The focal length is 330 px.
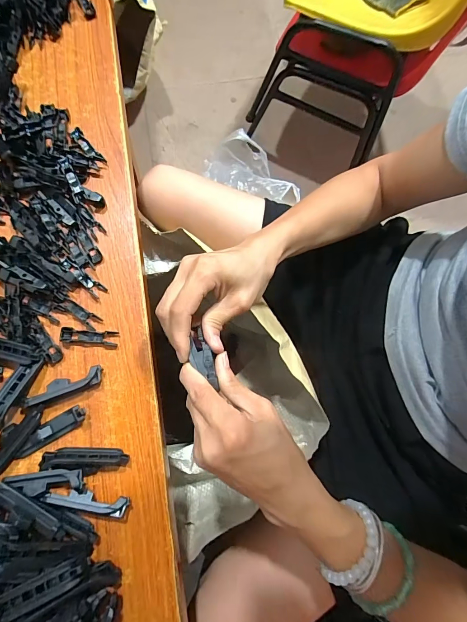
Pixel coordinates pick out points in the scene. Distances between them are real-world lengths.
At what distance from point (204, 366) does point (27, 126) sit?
303 mm

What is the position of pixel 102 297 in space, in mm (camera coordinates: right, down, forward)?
(-134, -14, 314)

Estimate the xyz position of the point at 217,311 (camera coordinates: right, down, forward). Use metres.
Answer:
(-0.016, 0.000, 0.267)

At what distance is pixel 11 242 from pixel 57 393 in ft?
0.526

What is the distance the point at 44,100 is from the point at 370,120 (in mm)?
759

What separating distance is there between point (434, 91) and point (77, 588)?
176.5 cm

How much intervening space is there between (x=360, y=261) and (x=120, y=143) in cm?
31.6

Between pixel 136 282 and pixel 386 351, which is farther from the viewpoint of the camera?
pixel 386 351

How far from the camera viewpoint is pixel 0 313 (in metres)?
0.290

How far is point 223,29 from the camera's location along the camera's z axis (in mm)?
1200

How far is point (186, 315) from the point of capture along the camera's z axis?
243 mm

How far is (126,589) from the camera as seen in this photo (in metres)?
0.271

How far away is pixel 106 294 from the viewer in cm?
31.5

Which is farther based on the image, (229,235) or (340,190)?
(229,235)

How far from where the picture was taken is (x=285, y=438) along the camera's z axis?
23.6cm

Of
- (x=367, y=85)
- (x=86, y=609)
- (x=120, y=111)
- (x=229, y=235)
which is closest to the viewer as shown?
(x=86, y=609)

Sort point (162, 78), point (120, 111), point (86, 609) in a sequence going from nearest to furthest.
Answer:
point (86, 609) → point (120, 111) → point (162, 78)

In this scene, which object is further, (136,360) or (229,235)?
(229,235)

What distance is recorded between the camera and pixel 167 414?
71.1 cm

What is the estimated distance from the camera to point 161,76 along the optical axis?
3.448 feet

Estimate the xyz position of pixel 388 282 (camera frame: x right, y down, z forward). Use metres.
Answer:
(0.164, -0.033, 0.385)

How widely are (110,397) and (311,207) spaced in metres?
0.268

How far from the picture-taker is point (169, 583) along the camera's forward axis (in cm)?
27.5
